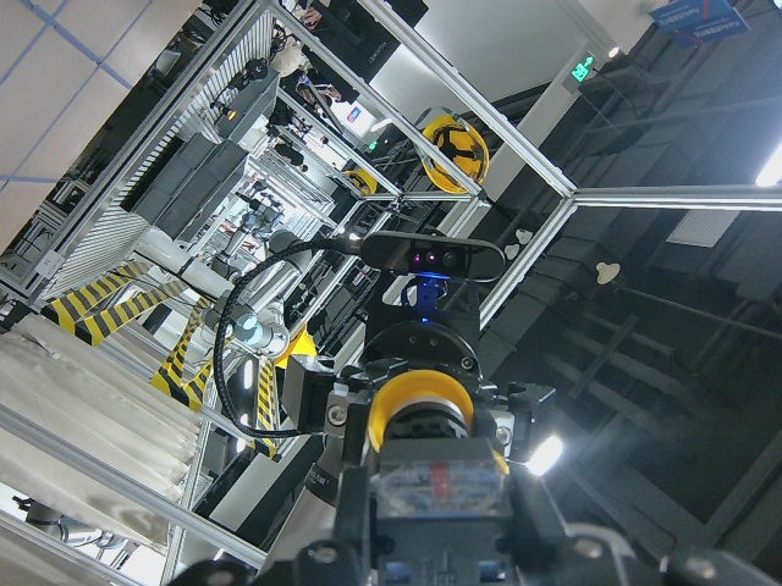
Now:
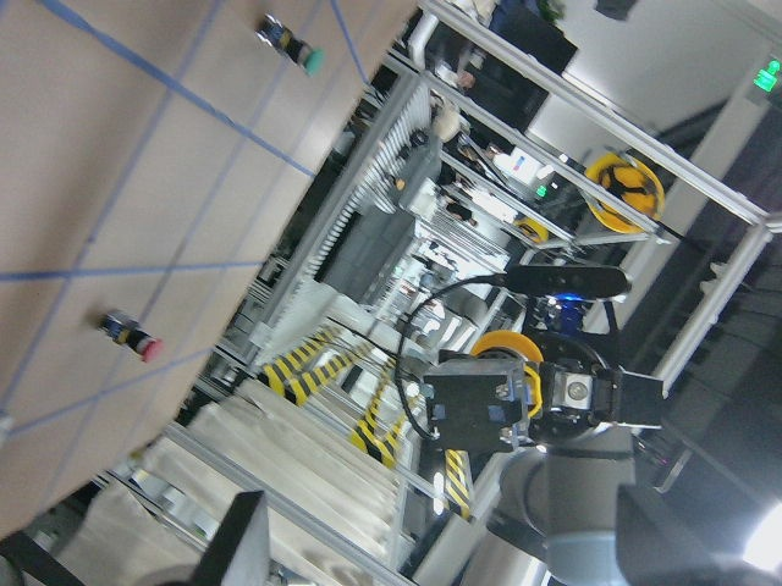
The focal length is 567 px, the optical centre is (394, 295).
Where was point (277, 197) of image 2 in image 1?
[83, 105]
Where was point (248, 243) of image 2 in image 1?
[41, 156]
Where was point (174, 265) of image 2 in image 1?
out of view
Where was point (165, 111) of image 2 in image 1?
out of view
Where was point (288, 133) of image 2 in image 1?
[103, 31]
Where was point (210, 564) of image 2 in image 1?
on the gripper
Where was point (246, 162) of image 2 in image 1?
[44, 57]
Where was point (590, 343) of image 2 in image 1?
moved
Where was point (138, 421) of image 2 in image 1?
out of view
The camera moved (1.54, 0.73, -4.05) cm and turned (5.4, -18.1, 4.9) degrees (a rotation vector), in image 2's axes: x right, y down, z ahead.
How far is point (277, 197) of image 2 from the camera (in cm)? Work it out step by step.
Match in image 1: (83, 105)
Lens distortion: small
With the camera's turn undone = (83, 105) rotated by (-5.4, 18.1, -4.9) degrees = (281, 197)
Shift in x = 281 - 277 = 4 px, too small to triangulate
Estimated depth: about 116.7 cm
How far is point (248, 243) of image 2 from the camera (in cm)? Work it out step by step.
Match in image 1: (41, 156)
Lens distortion: small
With the camera's turn undone = (41, 156) rotated by (-5.4, 18.1, -4.9) degrees = (251, 245)
Shift in x = 251 - 248 = 3 px, too small to triangulate
Estimated depth: about 116.9 cm
